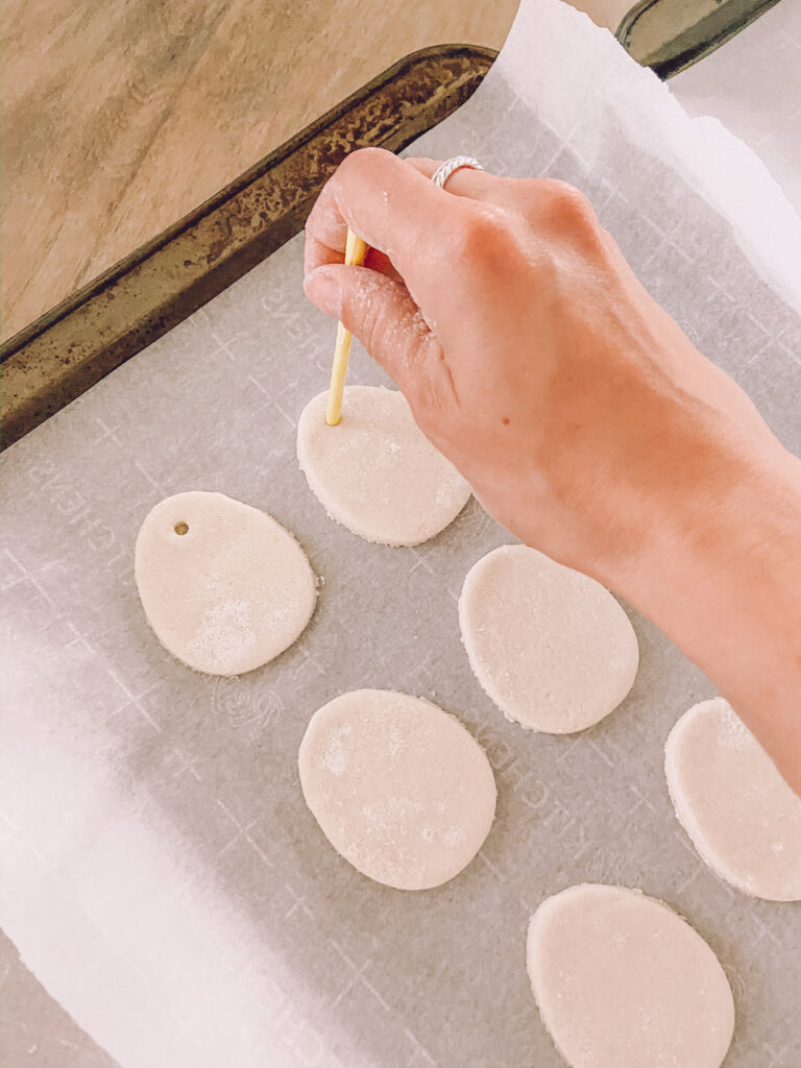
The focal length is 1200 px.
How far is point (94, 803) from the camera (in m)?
0.36
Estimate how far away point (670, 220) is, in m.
0.40
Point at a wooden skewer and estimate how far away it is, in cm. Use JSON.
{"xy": [343, 337], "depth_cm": 34.4}
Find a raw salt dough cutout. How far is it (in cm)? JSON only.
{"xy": [397, 786], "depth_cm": 36.9}
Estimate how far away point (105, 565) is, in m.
0.38
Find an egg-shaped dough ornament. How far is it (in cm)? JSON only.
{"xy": [222, 583], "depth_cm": 37.8}
